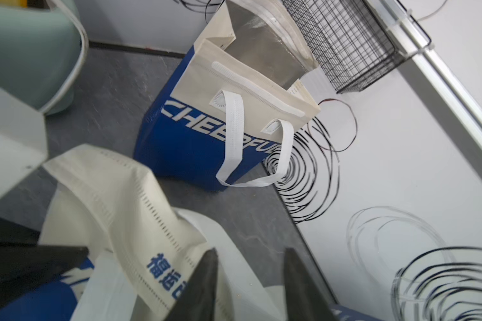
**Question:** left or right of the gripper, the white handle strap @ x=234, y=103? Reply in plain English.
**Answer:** Left, I think.

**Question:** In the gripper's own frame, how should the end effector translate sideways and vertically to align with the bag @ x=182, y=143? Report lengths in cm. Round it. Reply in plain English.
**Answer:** Move the gripper 10 cm to the left and 6 cm down.

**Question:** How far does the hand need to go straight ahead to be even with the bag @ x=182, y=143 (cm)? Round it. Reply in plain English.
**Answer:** Estimated 21 cm.

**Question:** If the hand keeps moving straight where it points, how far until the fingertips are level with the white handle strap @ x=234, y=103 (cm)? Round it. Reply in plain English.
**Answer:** Estimated 18 cm.

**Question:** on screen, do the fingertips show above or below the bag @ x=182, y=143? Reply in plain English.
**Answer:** In the photo, the fingertips are below the bag @ x=182, y=143.

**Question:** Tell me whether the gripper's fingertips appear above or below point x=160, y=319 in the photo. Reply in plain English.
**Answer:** The gripper's fingertips appear above point x=160, y=319 in the photo.

